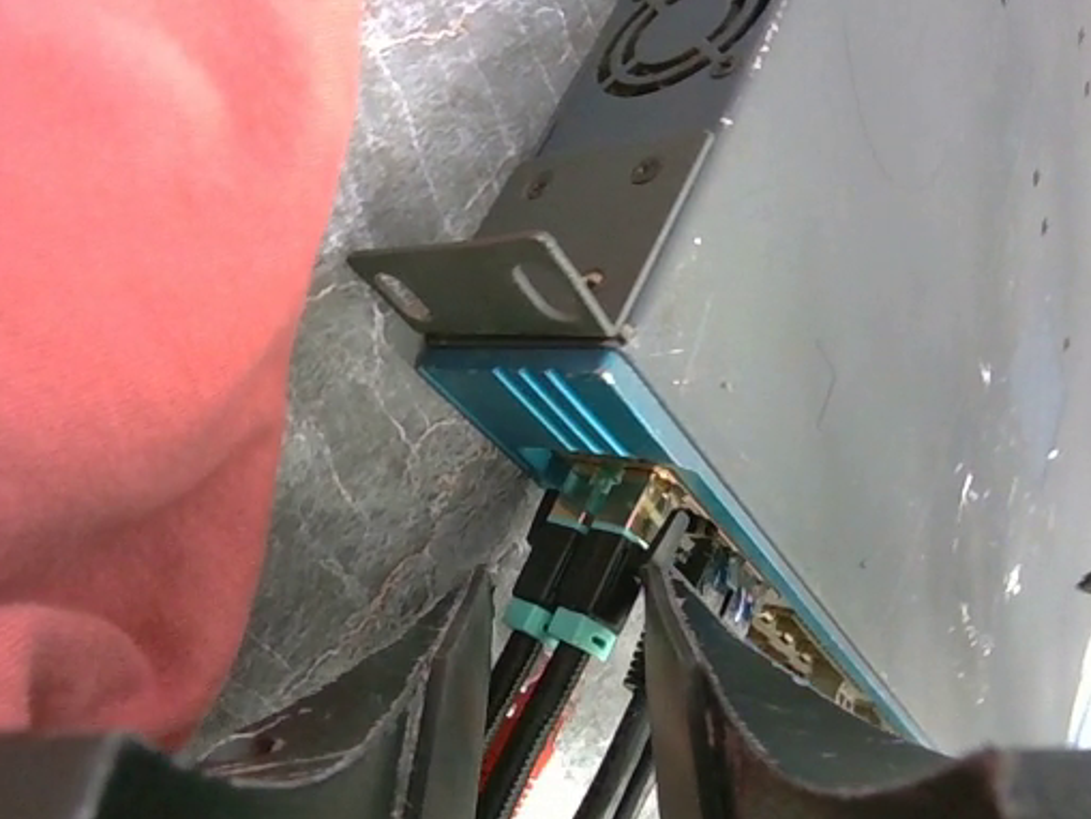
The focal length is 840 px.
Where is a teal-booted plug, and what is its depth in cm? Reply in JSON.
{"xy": [571, 627], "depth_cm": 14.2}
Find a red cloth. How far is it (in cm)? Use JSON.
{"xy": [114, 138], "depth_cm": 8.5}
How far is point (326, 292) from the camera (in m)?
0.132
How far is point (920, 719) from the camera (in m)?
0.246
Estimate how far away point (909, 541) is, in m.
0.223
